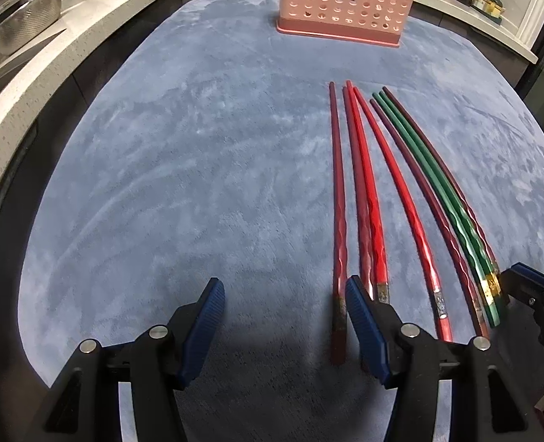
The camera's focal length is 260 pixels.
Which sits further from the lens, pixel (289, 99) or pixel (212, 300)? Pixel (289, 99), it's more distant.
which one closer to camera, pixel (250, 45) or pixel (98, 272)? It looks like pixel (98, 272) is nearer.
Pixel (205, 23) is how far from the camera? The depth is 0.305 metres.
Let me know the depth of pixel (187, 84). Around 0.228 metres.
